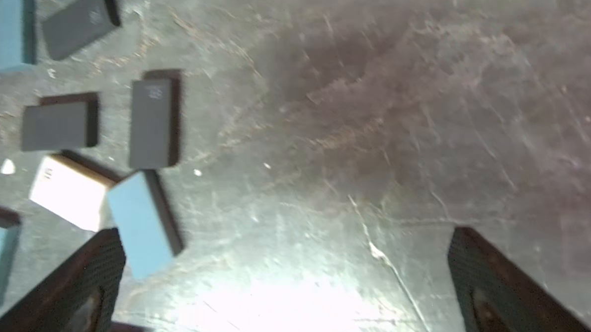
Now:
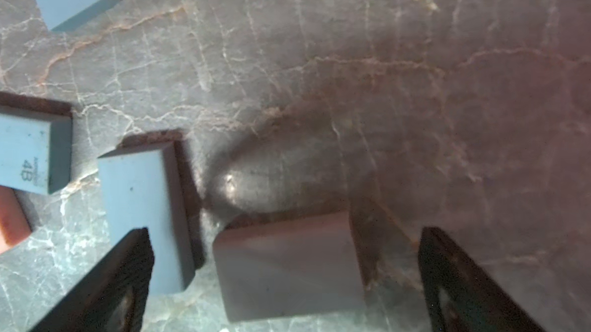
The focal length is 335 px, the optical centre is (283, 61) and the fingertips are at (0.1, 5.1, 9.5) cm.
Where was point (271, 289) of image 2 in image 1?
out of view
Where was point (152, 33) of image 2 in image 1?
[203, 275]
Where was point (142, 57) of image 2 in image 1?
[196, 294]
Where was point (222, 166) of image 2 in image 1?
out of view
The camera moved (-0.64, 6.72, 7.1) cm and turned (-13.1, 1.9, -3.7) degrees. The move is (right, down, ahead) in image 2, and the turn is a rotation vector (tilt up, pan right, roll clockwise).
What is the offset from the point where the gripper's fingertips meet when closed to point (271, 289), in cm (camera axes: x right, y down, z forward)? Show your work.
In image 1: out of view, so can't triangulate
Depth by eye ~ 10.3 cm
Right of the camera ~ -0.4 cm
Down from the camera ~ 6.6 cm
From the fingertips = (right, down, depth) - fingertips = (-0.4, 6.6, 10.3) - (0.1, 5.1, 9.5) = (-0.5, 1.5, 0.8) cm
Between the fingers? maybe
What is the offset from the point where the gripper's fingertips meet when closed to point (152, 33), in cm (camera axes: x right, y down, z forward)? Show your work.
In image 1: (203, 275)
Lens distortion: small, but non-square pixels can throw off triangulation
Depth by eye ~ 11.6 cm
Right of the camera = (x - centre x) * depth / focal length = (152 - 283) * 11.6 / 335 = -4.5 cm
Down from the camera = (y - centre y) * depth / focal length = (33 - 61) * 11.6 / 335 = -1.0 cm
From the fingertips = (right, down, depth) - fingertips = (-4.5, -1.0, 11.6) - (0.1, 5.1, 9.5) = (-4.6, -6.1, 2.1) cm
Between the fingers? no
